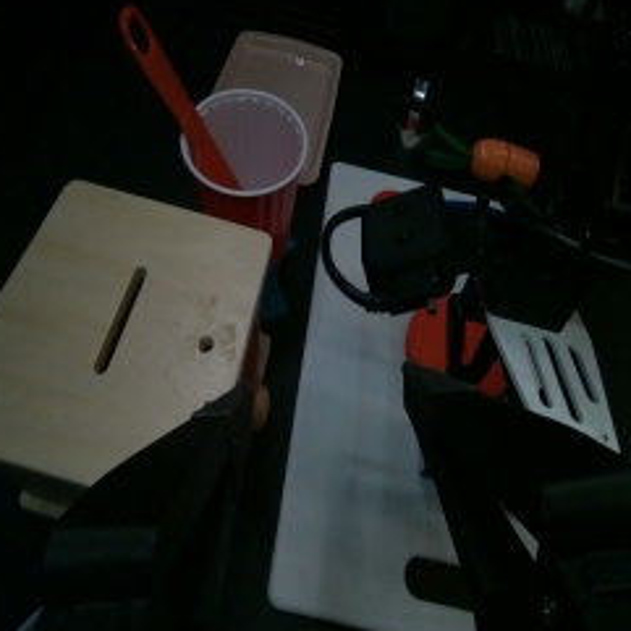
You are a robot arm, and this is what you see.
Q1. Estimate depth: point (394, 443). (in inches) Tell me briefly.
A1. Approximately 13.4 in.

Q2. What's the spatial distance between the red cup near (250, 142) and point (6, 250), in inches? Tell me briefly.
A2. roughly 9.5 in

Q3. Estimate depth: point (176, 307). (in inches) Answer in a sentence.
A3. It's roughly 9.6 in from the lens.

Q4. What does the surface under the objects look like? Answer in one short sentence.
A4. It is a dark, nearly black surface.

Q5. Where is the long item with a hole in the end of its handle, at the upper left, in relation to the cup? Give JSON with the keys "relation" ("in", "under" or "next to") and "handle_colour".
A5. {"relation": "in", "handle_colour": "red"}

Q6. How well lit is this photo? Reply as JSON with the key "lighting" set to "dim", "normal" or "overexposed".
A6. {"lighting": "dim"}

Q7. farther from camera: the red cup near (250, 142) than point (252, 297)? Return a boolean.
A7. true

